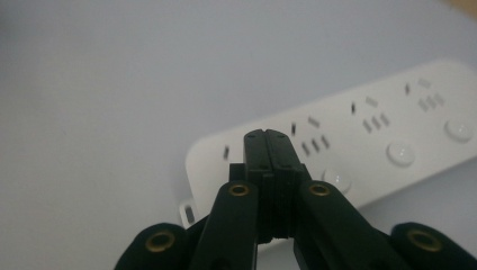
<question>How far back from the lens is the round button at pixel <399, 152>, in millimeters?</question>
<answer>From the lens, the round button at pixel <399, 152> is about 137 mm away.</answer>
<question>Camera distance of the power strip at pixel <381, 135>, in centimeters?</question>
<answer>The camera sees the power strip at pixel <381, 135> at a depth of 14.3 cm.</answer>
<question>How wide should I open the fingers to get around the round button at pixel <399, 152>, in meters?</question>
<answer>To grasp the round button at pixel <399, 152>, the gripper must open about 0.015 m.</answer>
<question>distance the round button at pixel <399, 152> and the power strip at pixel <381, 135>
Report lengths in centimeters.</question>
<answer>The actual distance between the round button at pixel <399, 152> and the power strip at pixel <381, 135> is close to 1.3 cm.</answer>
